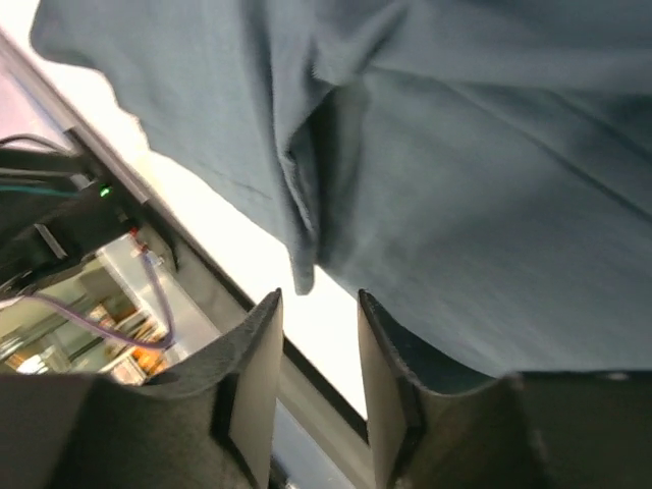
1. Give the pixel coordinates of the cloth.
(458, 153)
